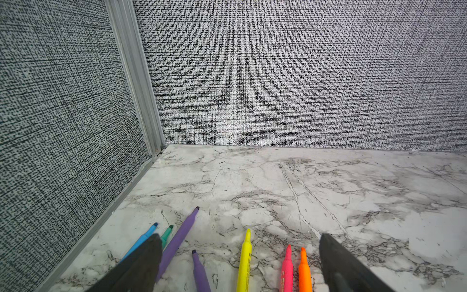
Prompt: For alignment with the short purple pen at (199, 270), is a left correction of the hand required? Reply YES or NO.
Response: YES.

Prompt: which way to nudge the arm for the orange pen at (304, 270), left or right
Response: right

Prompt: How far forward until the jaws are level with the yellow pen at (245, 260)? Give it in metres. Just the number.
Response: 0.072

Prompt: Move the end effector until it points at the pink pen at (287, 268) — how far in each direction, sideways and vertical? Give it in metres. Just the number. Positive means right and up.
Response: (+0.064, -0.142)

Prompt: What move in the plane normal to the approach direction makes the tool tip face the yellow pen at (245, 260) head-on? Give it in metres. Just the number. Use signs: + is right and up.
Response: (+0.009, -0.139)

Prompt: How far off are the gripper fingertips from the longer purple pen at (179, 237)? Give it in metres. Just the number.
Response: 0.194

Prompt: Depth reading at the short purple pen at (199, 270)? Give it in metres. Just the number.
Response: 0.216

